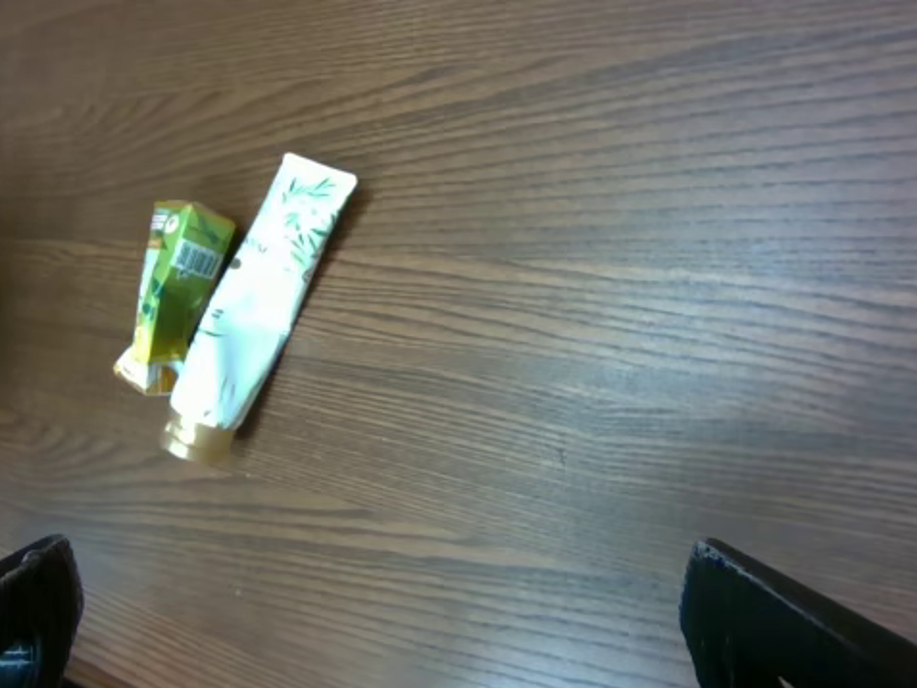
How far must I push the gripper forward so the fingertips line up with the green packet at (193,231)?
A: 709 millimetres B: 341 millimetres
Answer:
B
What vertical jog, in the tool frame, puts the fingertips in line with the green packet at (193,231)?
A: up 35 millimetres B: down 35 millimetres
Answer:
B
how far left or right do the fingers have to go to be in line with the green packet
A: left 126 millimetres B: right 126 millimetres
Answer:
A
